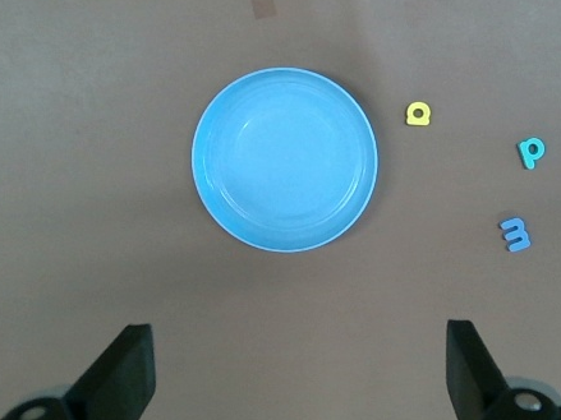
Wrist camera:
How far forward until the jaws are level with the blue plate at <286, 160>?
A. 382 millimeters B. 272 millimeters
A. 382 millimeters

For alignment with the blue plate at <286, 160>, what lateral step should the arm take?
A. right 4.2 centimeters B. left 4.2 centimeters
B. left 4.2 centimeters

